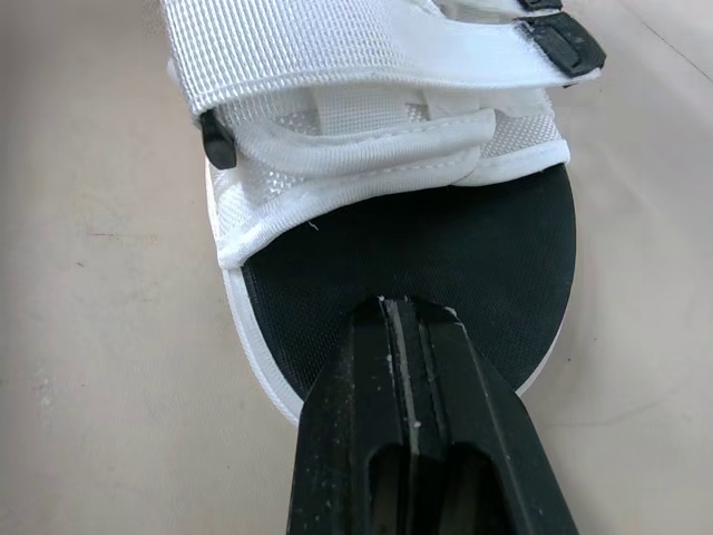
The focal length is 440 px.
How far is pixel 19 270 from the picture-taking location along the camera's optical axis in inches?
4.56

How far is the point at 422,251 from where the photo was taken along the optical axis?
0.11m

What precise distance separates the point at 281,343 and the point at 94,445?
2.00 inches

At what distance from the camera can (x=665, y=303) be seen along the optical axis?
0.425 ft

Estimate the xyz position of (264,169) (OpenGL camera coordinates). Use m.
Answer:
(-0.019, 0.020, -0.089)

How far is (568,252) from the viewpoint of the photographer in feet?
0.39

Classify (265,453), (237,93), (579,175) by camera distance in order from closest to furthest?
1. (237,93)
2. (265,453)
3. (579,175)

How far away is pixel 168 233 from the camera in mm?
127

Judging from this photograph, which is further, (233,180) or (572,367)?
(572,367)

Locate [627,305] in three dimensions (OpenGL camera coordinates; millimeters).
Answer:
(80, -11, -127)

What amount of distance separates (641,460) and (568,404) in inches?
0.83

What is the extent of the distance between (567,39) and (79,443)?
16.0 cm

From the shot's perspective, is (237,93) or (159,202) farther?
(159,202)

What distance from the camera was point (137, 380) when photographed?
0.11m

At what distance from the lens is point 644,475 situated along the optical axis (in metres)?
0.10

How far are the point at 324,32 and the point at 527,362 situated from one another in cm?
8.3

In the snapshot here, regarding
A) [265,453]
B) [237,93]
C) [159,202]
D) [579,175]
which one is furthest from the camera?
[579,175]

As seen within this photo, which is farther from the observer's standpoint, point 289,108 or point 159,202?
point 159,202

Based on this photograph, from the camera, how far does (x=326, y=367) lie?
70 mm

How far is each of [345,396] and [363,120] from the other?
2.18 inches

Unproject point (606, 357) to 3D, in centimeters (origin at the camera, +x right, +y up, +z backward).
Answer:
(6.8, -2.4, -11.8)

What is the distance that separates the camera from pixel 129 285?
0.12 m
